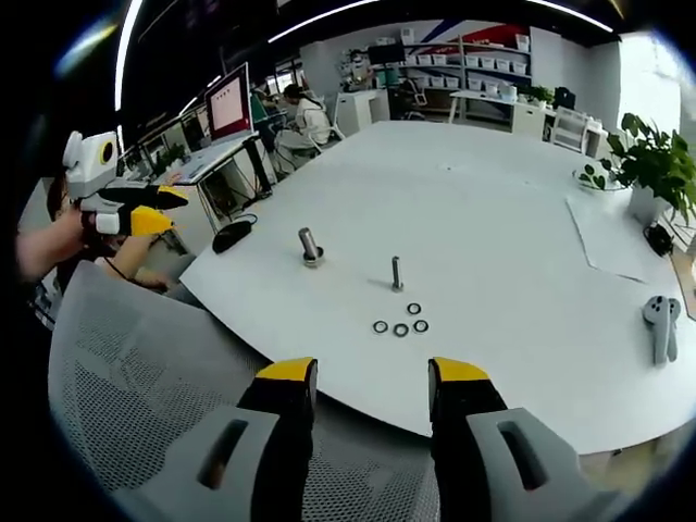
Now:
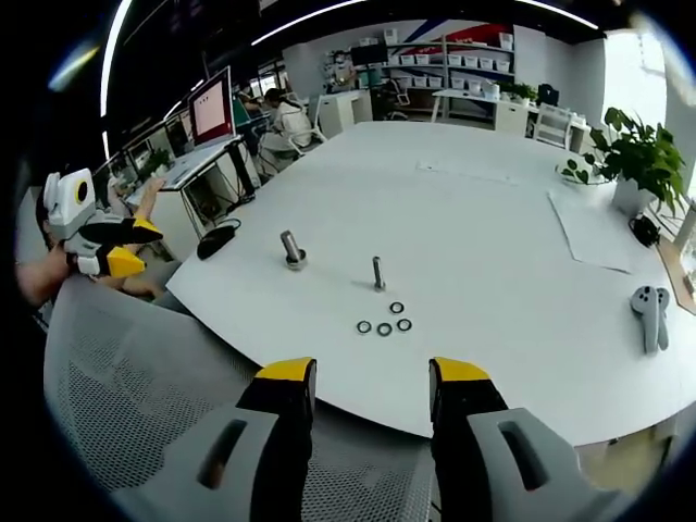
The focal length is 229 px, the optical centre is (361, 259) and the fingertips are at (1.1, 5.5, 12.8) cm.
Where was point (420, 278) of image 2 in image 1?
[438, 280]
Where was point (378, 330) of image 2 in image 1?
[395, 331]
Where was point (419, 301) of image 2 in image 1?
[436, 302]
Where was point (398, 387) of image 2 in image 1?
[410, 388]
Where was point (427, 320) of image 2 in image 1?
[443, 321]
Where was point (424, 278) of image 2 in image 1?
[442, 280]
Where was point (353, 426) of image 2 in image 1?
[362, 426]
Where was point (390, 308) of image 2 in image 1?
[408, 309]
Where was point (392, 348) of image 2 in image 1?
[407, 349]
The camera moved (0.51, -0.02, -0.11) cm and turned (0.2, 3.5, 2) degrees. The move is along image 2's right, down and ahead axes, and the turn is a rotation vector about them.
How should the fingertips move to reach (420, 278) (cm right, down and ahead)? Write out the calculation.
Same point in image 1: (438, 280)
Lens distortion: small
With the camera's turn undone = (438, 280) rotated by (-0.2, -3.5, -2) degrees = (423, 278)
Parallax in x = 423 − 420 = 3 px, too small to triangulate
Depth by eye ≈ 32.6 cm
Right of the camera ≈ 8.6 cm
Down from the camera ≈ 2.8 cm
Offset = (right, down, depth) − fingertips = (8.6, 2.8, 32.6) − (1.1, 5.5, 12.8) = (7.5, -2.7, 19.8) cm
Between the fingers? no
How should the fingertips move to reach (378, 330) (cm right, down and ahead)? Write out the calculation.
Same point in image 1: (395, 331)
Lens distortion: small
With the camera's turn undone = (395, 331) rotated by (-0.2, -3.5, -2) degrees = (383, 330)
Parallax in x = 383 − 378 = 5 px, too small to triangulate
Depth by eye ≈ 28.0 cm
Right of the camera ≈ 2.2 cm
Down from the camera ≈ 9.0 cm
Offset = (right, down, depth) − fingertips = (2.2, 9.0, 28.0) − (1.1, 5.5, 12.8) = (1.1, 3.5, 15.2) cm
Between the fingers? no
